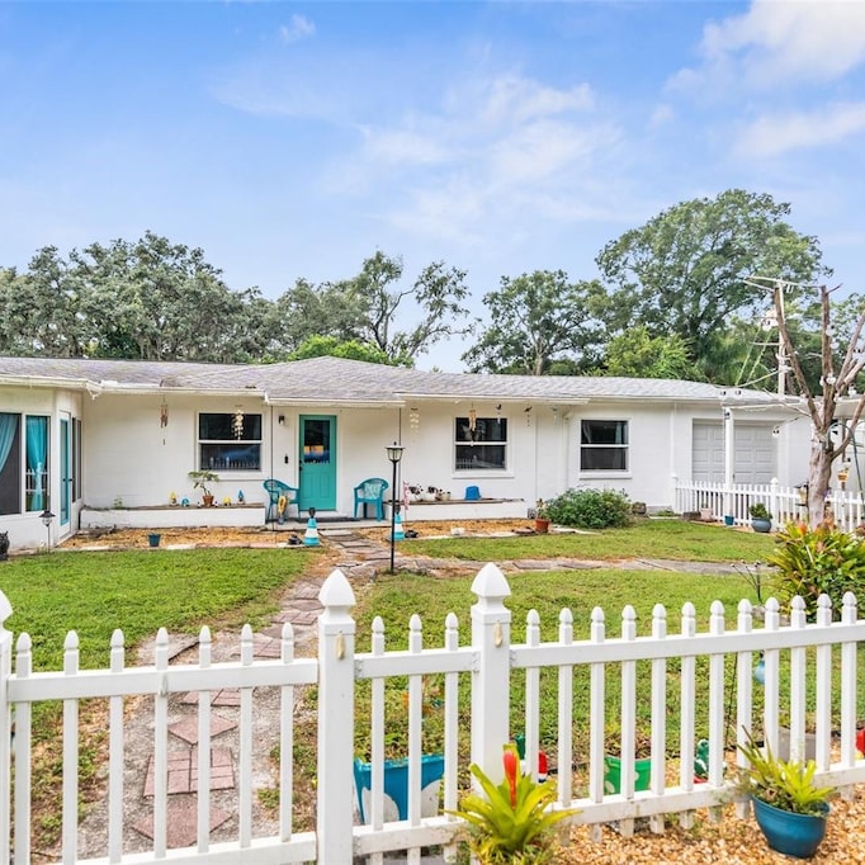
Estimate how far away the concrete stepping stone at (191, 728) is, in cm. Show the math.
Edge pixels: (178, 738), (231, 719)
Physical size ~ 32.4 cm
Apparent size = sqrt((231 - 178)**2 + (738 - 719)**2) = 56 px
Focal length ~ 610 px
Depth = focal length * physical size / apparent size = 610 * 32.4 / 56 = 352.9 cm
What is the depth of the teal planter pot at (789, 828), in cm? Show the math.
Edge pixels: (753, 812), (826, 829)
Physical size ~ 28.4 cm
Apparent size = sqrt((826 - 753)**2 + (829 - 812)**2) = 75 px
Depth = focal length * physical size / apparent size = 610 * 28.4 / 75 = 231.0 cm
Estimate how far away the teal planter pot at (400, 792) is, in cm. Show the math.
Edge pixels: (353, 771), (444, 771)
Physical size ~ 36.4 cm
Apparent size = 444 - 353 = 91 px
Depth = focal length * physical size / apparent size = 610 * 36.4 / 91 = 244.0 cm
